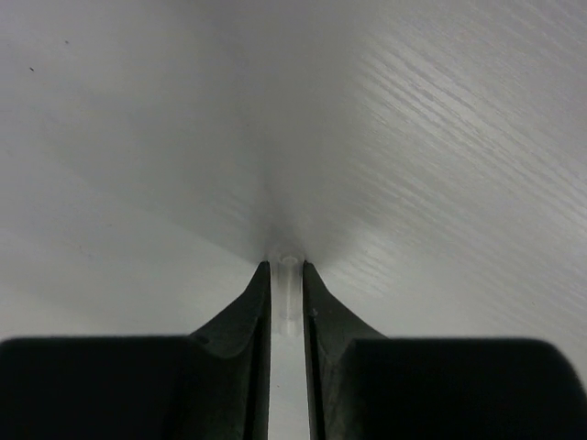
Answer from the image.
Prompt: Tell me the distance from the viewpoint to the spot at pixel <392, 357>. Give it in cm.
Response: It's roughly 3.4 cm from the lens.

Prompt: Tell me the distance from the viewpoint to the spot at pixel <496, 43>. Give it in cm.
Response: It's roughly 11.0 cm from the lens.

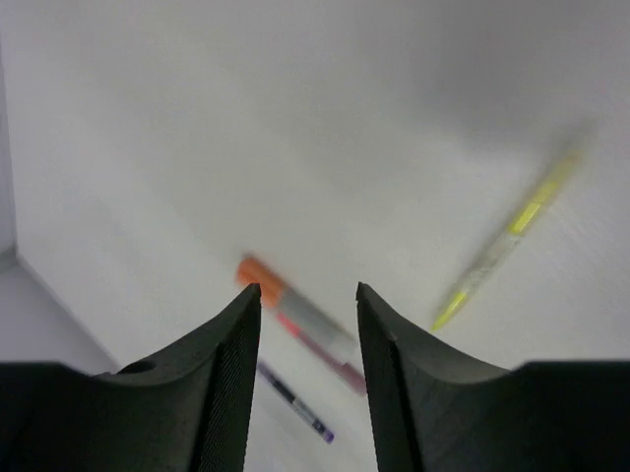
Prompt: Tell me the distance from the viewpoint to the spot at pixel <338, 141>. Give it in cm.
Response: It's roughly 22.6 cm from the lens.

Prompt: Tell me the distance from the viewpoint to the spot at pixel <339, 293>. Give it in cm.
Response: It's roughly 29.1 cm from the lens.

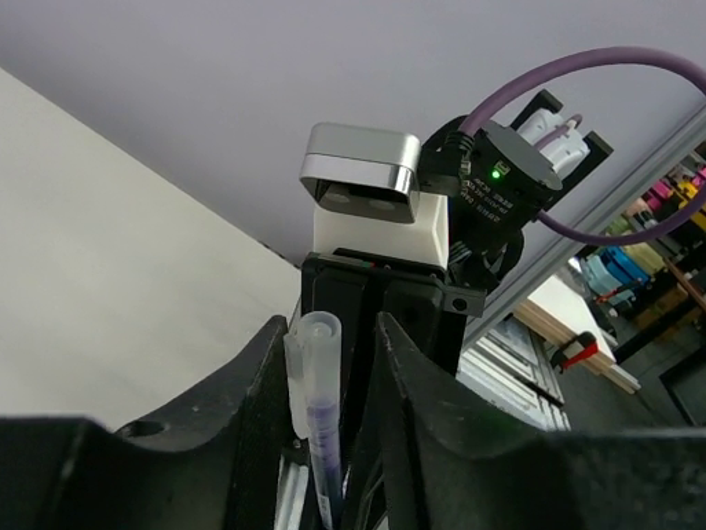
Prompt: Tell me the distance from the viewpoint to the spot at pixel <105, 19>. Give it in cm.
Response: It's roughly 74.9 cm from the lens.

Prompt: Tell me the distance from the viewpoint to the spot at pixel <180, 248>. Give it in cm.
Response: It's roughly 70.4 cm from the lens.

